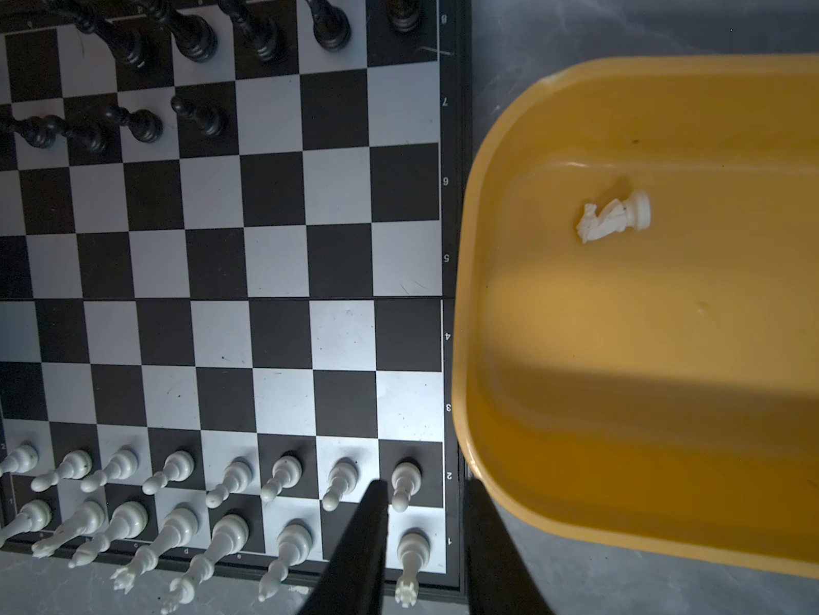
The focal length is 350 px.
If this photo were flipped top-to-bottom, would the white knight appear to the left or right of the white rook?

right

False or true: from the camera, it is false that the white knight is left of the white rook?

true

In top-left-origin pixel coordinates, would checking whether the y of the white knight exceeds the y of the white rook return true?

no

